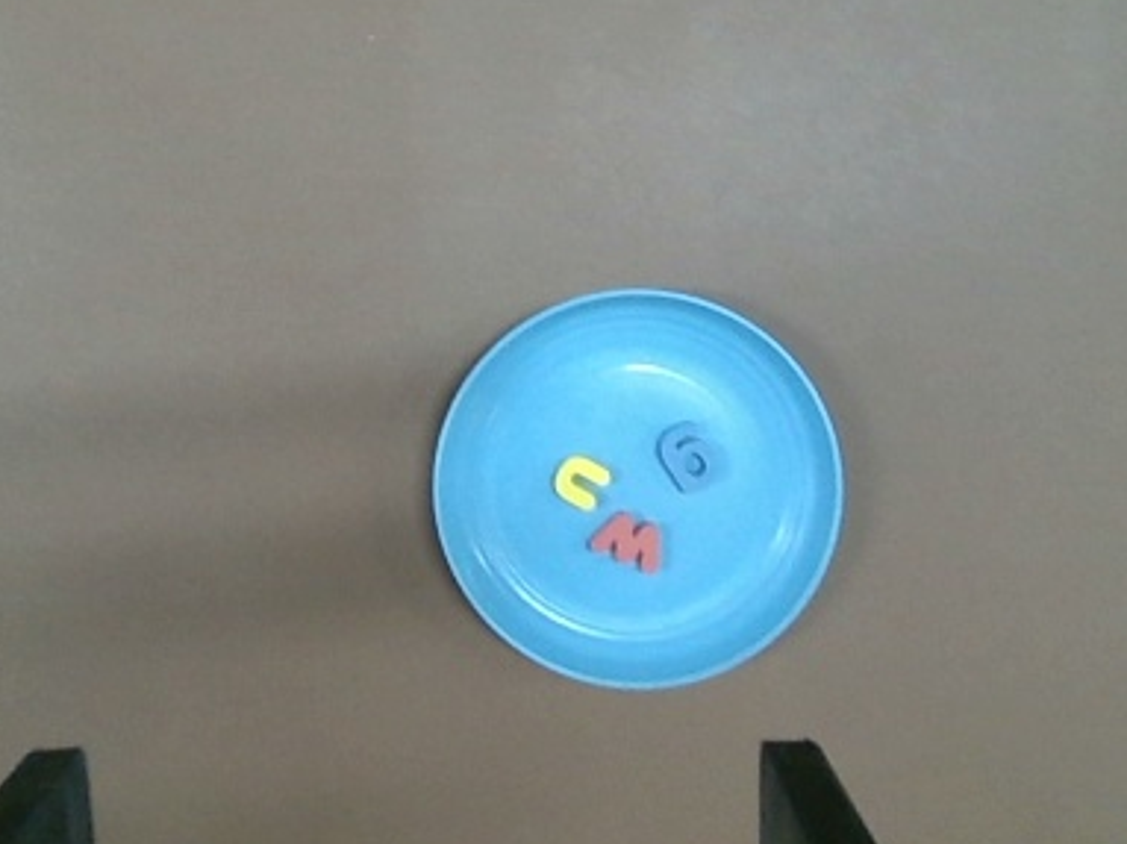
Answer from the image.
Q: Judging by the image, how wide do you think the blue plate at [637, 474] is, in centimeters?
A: I'd put it at 19.7 cm.
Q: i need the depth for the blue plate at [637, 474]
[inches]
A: It's 22.4 in away.
